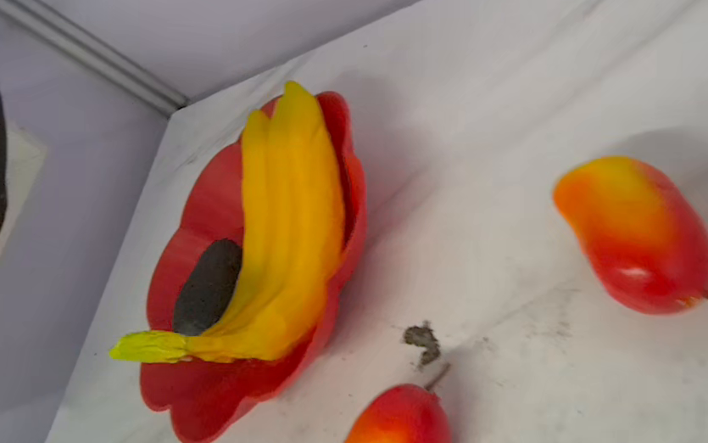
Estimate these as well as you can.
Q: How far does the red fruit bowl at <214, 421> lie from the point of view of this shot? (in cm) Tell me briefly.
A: 38.3 cm.
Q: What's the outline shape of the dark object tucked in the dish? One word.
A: Oval
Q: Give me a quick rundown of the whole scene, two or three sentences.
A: A red scalloped dish on a white marbled surface holds a bunch of yellow bananas and a dark oval item. Two red and yellow mango-like fruits lie outside the dish, one at the right and one cut off by the bottom edge. There's a small dark mark on the surface between them, and pale walls behind.
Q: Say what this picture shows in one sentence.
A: Bananas and a dark oval object in a red dish, with two red-yellow fruits lying nearby on a pale marbled surface.
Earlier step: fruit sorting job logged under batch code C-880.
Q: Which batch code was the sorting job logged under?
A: Batch code C-880
